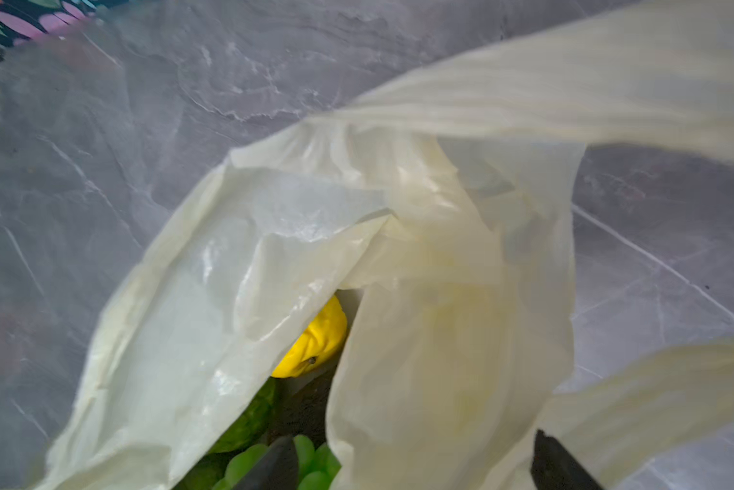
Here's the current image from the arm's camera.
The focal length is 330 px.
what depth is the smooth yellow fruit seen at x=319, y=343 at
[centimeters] 22.2 centimeters
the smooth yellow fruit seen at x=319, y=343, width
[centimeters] 2.5 centimeters
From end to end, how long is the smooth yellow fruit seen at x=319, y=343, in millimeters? 55 millimeters
